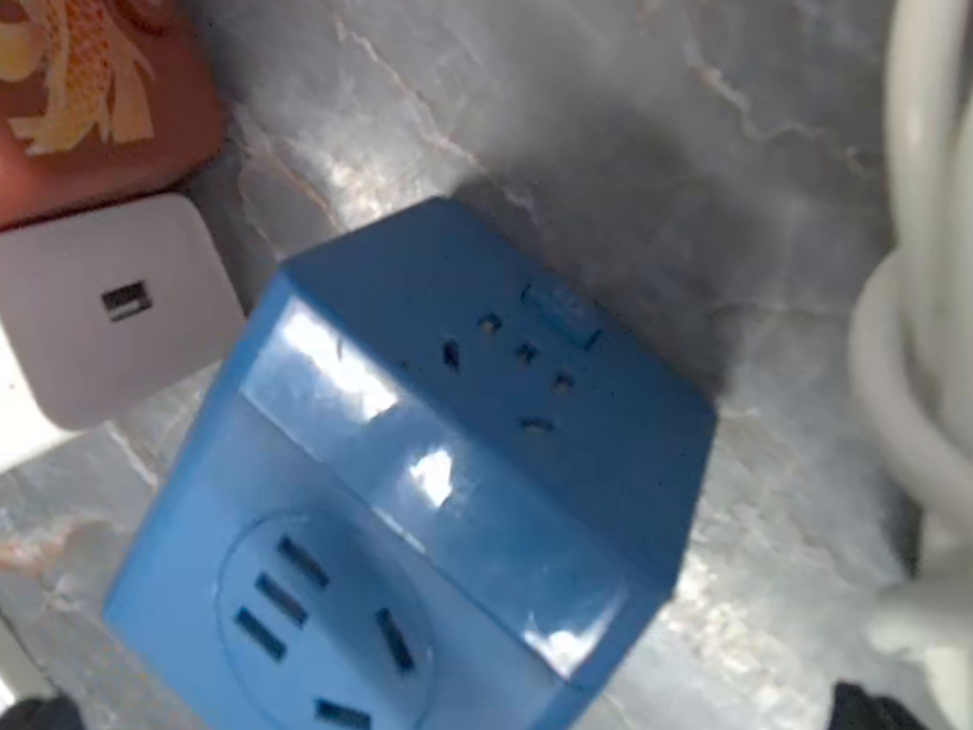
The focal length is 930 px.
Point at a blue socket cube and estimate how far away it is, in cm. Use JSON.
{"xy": [394, 579], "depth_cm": 11.2}
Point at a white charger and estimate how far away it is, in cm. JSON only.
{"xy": [89, 307], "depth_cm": 15.2}
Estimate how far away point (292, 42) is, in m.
0.169
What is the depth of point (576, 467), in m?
0.114
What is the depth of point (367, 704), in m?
0.115
